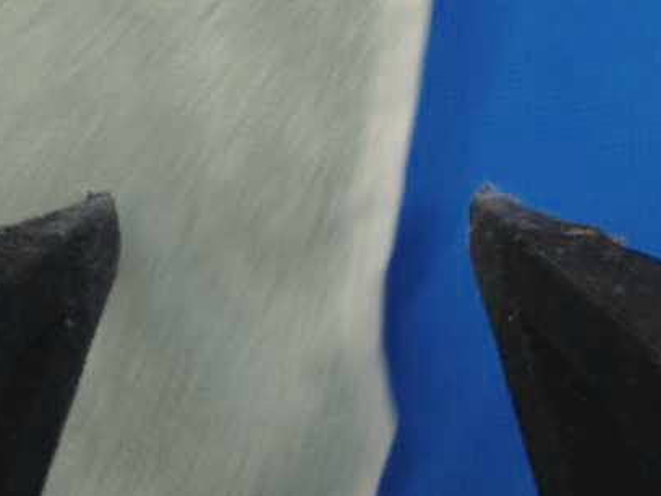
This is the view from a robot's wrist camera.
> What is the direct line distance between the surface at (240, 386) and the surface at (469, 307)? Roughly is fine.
0.04 meters
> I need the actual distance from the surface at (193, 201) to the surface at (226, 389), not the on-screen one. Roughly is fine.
0.03 meters
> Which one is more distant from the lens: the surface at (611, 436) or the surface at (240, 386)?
the surface at (240, 386)
